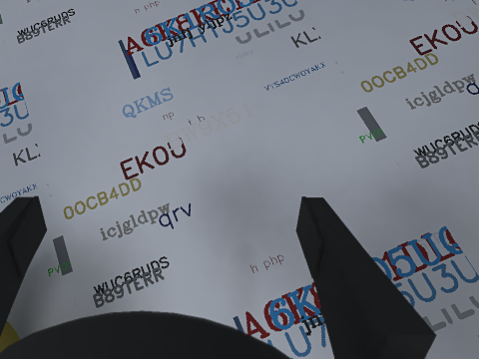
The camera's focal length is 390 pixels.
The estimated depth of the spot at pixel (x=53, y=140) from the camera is 283 mm.
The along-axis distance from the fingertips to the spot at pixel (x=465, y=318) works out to 18 mm.
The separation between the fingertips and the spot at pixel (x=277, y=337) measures 116 mm.
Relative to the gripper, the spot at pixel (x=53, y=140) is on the left.
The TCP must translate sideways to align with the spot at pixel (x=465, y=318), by 158 mm right.
